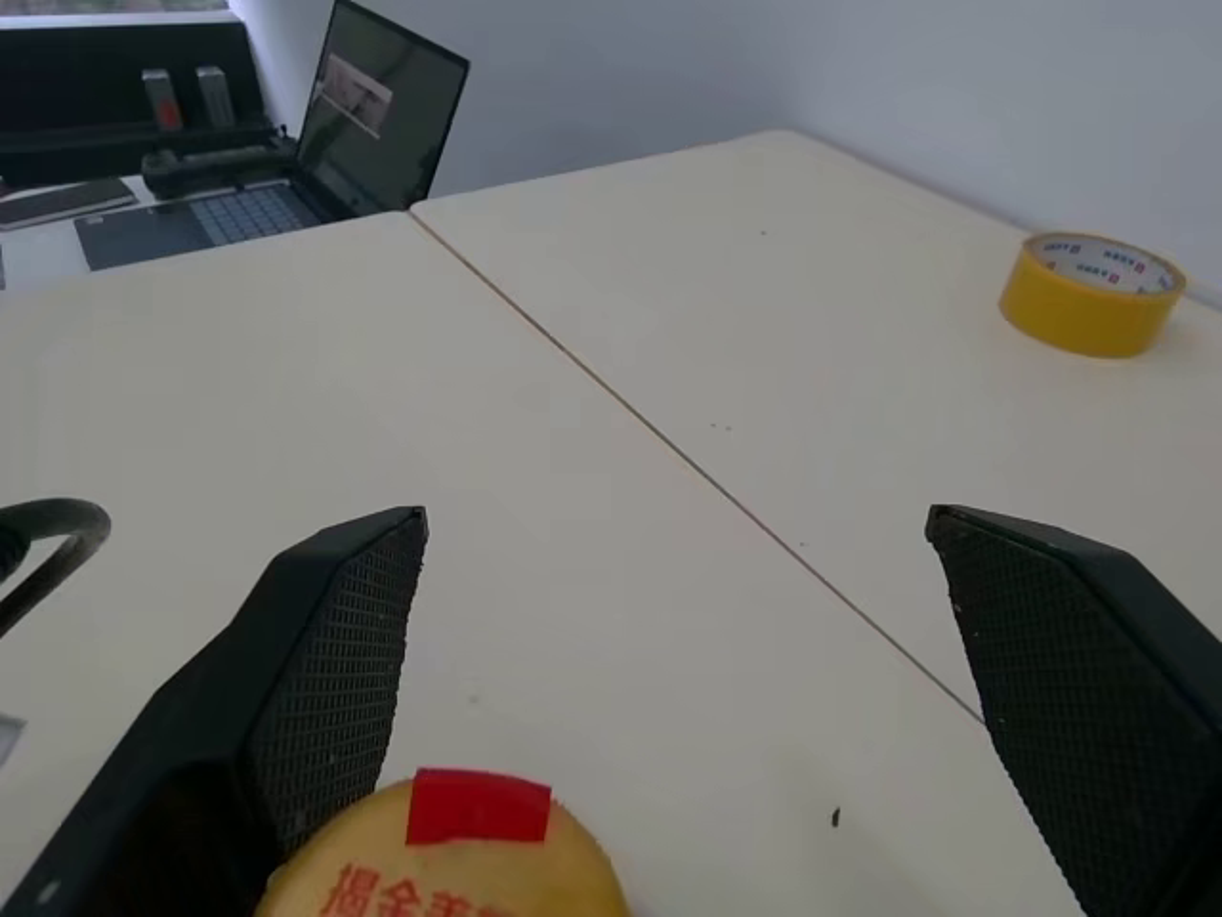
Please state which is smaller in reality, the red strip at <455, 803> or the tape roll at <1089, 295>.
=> The red strip.
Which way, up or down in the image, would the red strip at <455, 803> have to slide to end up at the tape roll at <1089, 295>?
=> Up.
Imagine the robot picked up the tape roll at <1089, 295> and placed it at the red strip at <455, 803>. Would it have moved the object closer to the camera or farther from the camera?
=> Closer.
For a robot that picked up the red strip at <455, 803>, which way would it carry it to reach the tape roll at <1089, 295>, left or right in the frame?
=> Right.
